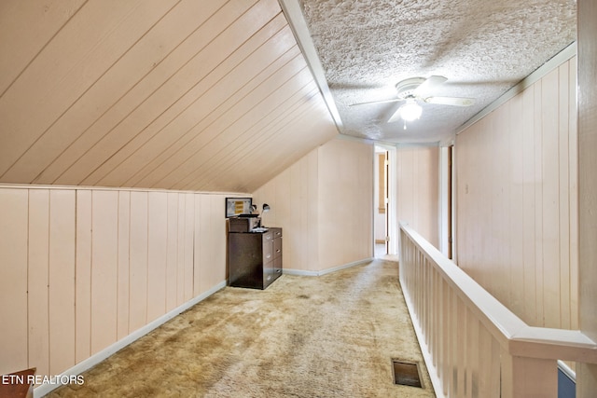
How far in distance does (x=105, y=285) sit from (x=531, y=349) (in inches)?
94.7

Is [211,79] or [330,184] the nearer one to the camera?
[211,79]

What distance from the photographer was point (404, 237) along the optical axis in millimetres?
3348

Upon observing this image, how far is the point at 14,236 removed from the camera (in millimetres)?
1488

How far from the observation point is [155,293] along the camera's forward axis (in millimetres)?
2477

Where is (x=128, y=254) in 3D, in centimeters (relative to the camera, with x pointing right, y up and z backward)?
(-136, -45, -219)

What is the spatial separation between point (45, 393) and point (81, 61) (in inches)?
75.0

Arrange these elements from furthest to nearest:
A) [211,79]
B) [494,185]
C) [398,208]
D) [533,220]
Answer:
[398,208] → [494,185] → [533,220] → [211,79]

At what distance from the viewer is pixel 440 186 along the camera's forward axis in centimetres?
483

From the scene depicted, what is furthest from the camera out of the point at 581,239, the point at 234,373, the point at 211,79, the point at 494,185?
the point at 494,185

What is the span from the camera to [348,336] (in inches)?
93.2

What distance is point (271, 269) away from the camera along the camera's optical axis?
12.4 feet

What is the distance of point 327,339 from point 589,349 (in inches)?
73.9

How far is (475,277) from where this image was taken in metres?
3.43

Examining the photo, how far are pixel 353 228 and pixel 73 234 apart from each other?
12.3 feet

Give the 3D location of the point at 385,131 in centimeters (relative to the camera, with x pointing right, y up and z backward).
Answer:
(136, 105, -426)

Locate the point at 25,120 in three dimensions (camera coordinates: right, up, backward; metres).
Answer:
(-1.14, 0.33, -1.15)

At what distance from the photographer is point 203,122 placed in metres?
1.90

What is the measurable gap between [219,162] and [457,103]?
219 cm

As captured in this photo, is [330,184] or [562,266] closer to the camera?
[562,266]

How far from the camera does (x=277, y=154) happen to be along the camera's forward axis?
11.0 ft

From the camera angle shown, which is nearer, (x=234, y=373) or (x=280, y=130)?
(x=234, y=373)

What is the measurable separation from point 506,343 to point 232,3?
1641 mm
